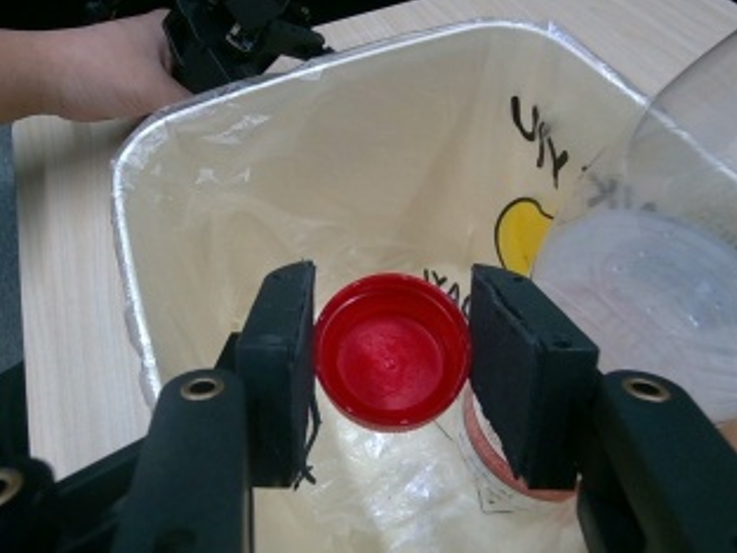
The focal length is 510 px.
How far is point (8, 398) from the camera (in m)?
0.330
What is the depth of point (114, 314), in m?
0.289
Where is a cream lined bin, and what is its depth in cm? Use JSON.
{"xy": [133, 241], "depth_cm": 13.5}
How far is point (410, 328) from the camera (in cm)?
10.4
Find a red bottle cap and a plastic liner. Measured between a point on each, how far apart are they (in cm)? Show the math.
Red bottle cap: at (392, 365), depth ≈ 10.0 cm
Plastic liner: at (203, 210), depth ≈ 18.0 cm
Difference across the image ≈ 7.1 cm
Depth difference = 18.0 − 10.0 = 8.0 cm
Straight-line distance = √(difference across the image² + depth difference²) = √(7.1² + 8.0²) = 10.7 cm
